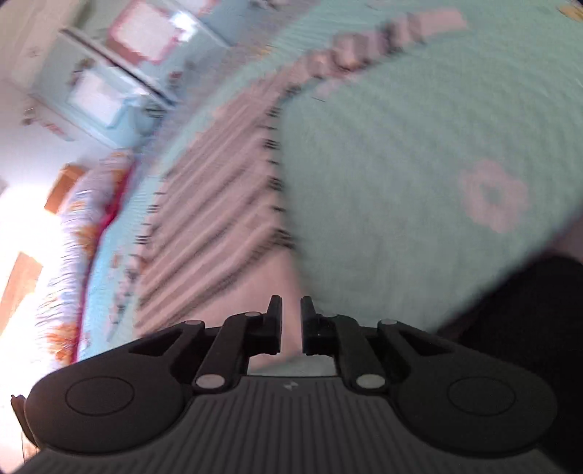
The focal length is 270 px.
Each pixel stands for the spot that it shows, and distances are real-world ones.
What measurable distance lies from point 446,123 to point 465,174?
0.055 m

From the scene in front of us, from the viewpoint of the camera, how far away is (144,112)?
2.070 m

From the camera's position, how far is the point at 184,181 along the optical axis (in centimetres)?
52.1

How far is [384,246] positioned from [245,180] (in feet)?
0.703

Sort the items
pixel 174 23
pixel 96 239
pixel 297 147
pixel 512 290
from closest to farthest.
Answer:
1. pixel 512 290
2. pixel 297 147
3. pixel 96 239
4. pixel 174 23

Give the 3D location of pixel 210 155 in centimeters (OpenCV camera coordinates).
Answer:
(-16.1, -16.1, 48.8)

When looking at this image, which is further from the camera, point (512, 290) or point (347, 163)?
point (347, 163)

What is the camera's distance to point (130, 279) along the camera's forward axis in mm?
568

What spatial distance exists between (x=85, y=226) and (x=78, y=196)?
0.203 meters

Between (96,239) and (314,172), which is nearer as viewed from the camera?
(314,172)

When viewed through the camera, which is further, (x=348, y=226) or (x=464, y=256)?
(x=348, y=226)

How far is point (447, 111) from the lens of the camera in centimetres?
18.1

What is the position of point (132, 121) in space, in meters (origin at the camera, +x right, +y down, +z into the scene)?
(-1.549, -1.125, 2.087)

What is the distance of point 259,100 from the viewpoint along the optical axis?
462 millimetres

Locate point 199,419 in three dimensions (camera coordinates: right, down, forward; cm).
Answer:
(-1.9, 3.6, 4.4)

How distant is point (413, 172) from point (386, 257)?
0.069 meters

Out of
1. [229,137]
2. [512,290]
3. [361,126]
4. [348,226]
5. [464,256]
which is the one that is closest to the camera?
[512,290]

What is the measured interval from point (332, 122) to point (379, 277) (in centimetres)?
18.9

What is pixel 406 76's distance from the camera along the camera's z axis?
0.755 feet

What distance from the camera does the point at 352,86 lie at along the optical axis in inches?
11.27

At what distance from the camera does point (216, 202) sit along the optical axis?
0.367 meters

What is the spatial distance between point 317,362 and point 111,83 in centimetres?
273.8

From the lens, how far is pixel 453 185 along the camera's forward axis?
15.8 cm
